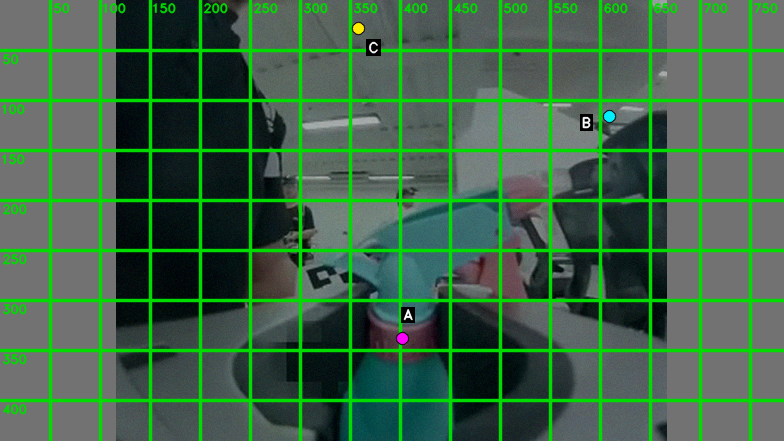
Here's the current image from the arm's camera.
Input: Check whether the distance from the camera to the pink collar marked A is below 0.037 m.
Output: No
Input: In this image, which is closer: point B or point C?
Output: Between point B and point C, the one closer to the camera is point C.
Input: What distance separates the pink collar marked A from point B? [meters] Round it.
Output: The real-world distance between the pink collar marked A and point B is approximately 7.7 m.
